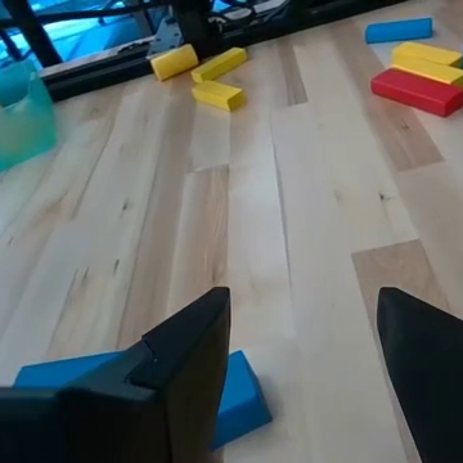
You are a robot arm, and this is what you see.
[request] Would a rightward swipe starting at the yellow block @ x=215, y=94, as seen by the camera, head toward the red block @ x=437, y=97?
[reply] Yes.
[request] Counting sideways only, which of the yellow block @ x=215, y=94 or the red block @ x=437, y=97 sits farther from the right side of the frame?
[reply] The yellow block.
